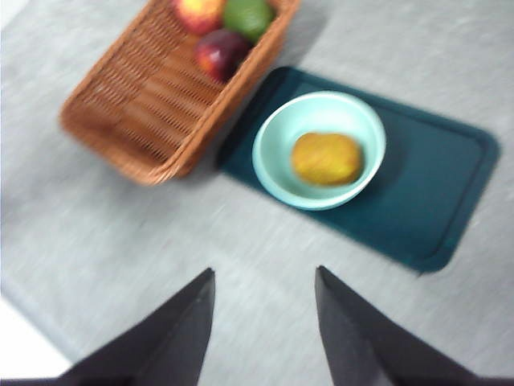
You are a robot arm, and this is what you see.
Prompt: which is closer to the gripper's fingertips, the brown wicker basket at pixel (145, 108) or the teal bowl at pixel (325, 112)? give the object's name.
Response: The teal bowl

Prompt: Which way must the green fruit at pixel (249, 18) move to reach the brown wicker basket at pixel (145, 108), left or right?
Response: Left

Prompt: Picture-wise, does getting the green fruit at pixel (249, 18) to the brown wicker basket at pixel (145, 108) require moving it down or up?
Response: Down

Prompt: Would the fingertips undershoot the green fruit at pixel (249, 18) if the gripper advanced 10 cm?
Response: Yes

